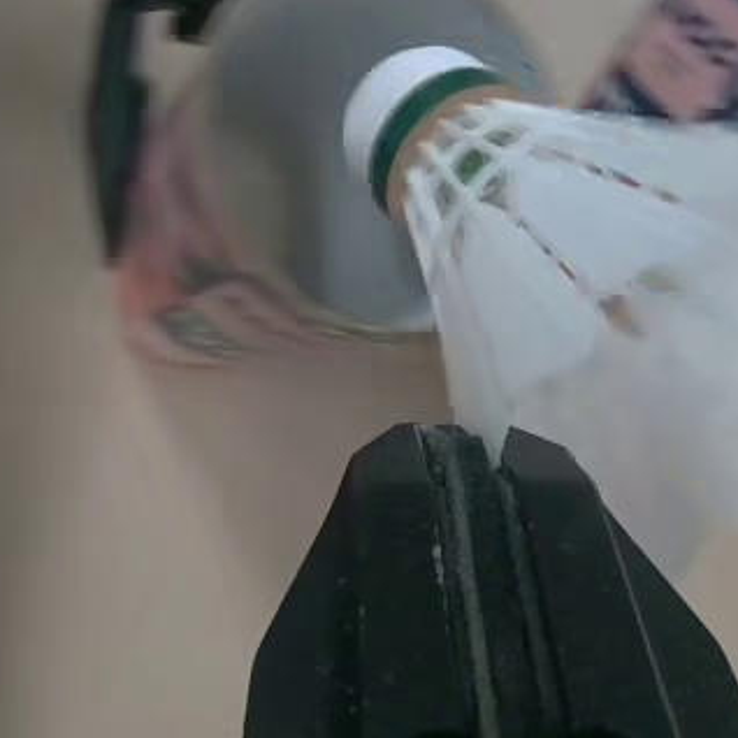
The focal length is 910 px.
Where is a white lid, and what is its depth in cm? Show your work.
Location: (384, 89)
Edges: (344, 146), (451, 49)
Apparent size = sqrt((451 - 344)^2 + (146 - 49)^2) = 144 px
True size: about 2.0 cm
Depth = focal length * true size / apparent size = 910 * 2.0 / 144 = 12.6 cm
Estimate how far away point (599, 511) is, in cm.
7.3
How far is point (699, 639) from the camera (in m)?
0.065
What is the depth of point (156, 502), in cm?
24.4
